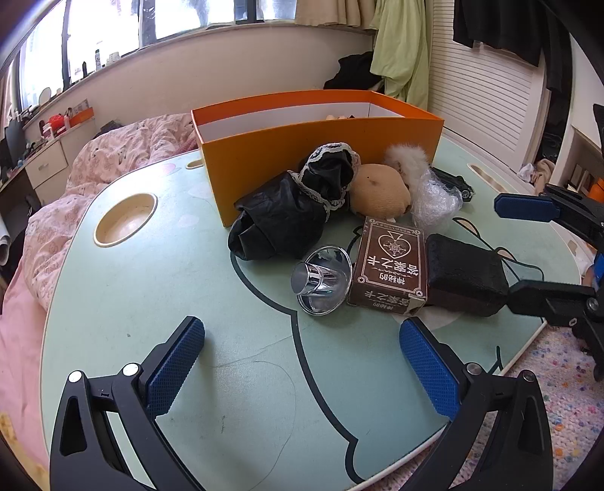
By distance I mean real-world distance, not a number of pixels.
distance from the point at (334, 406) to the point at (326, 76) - 62.9 inches
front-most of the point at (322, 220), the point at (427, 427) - The point at (427, 427)
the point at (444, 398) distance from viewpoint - 2.3 inches
